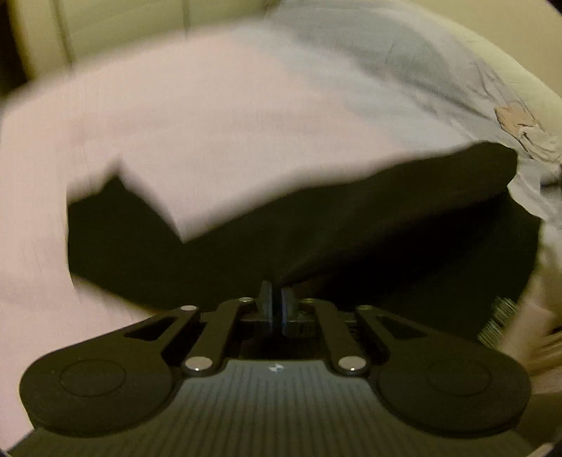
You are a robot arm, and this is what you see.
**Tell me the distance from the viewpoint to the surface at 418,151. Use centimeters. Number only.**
42.7

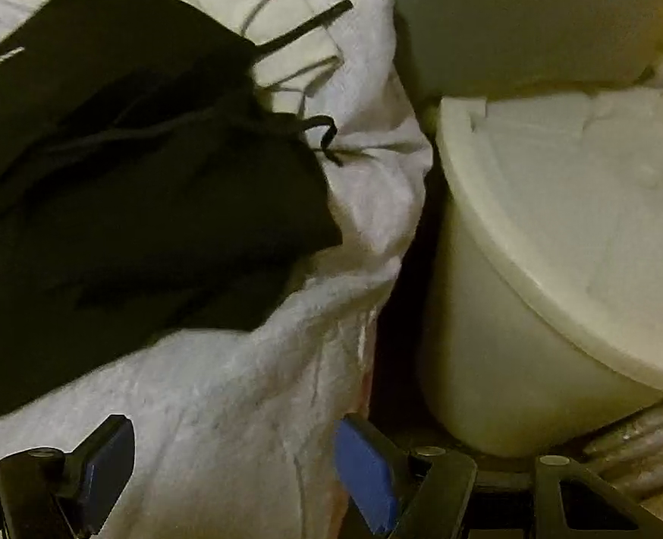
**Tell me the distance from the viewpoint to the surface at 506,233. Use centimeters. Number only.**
50.6

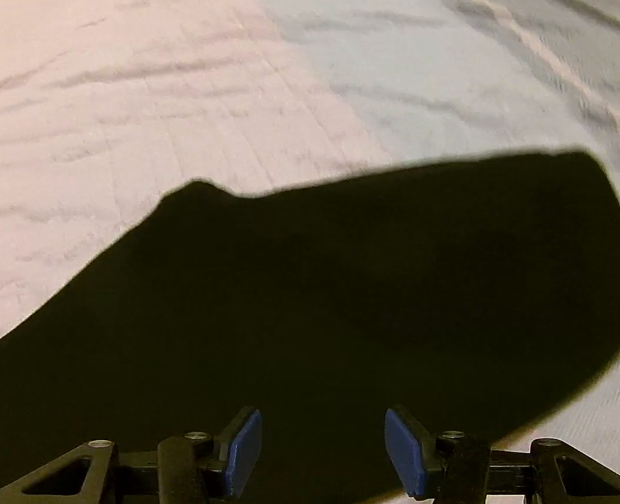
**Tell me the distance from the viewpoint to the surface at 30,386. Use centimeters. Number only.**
28.7

